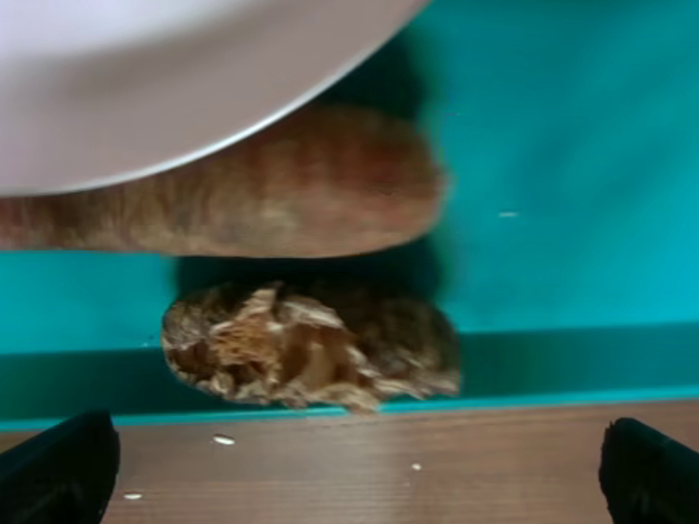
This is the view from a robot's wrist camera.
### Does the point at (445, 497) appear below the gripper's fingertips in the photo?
yep

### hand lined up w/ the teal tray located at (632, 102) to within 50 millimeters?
nope

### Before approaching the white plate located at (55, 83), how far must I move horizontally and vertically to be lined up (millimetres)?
left by 48 millimeters; up by 62 millimeters

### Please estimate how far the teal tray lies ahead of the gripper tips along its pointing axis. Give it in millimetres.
31 millimeters

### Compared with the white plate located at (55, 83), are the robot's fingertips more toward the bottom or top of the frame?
bottom

